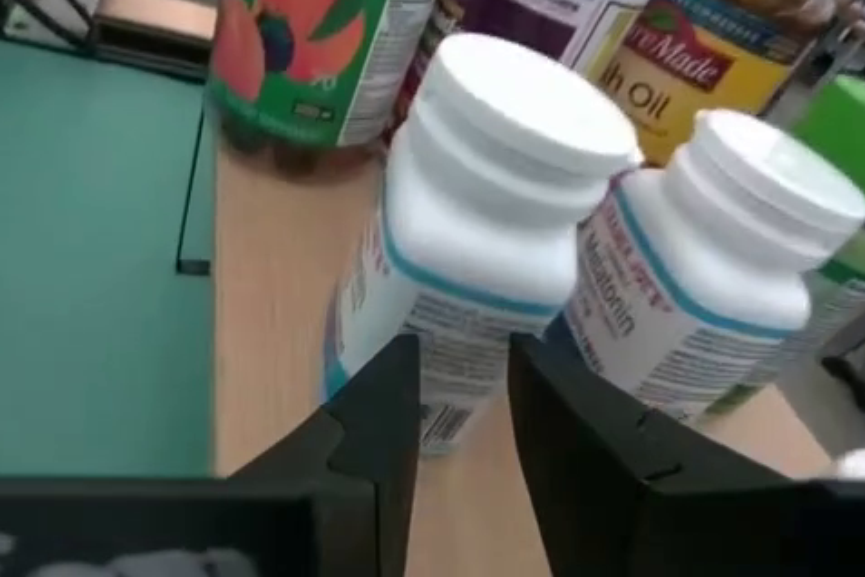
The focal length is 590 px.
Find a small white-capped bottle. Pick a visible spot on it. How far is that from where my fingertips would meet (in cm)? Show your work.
Where the fingertips would meet: at (462, 354), depth ≈ 10.9 cm
Small white-capped bottle: at (514, 146), depth ≈ 9.2 cm
Ahead = object depth - fingertip depth = 9.2 - 10.9 = -1.7 cm
Right of the fingertips ≈ 0.6 cm
Down from the fingertips ≈ -3.5 cm
Total distance = √(ahead² + right² + down²) = √((-1.7)² + 0.6² + (-3.5)²) = 3.9 cm
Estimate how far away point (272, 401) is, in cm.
13.5
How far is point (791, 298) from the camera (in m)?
0.13
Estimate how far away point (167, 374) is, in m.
0.29
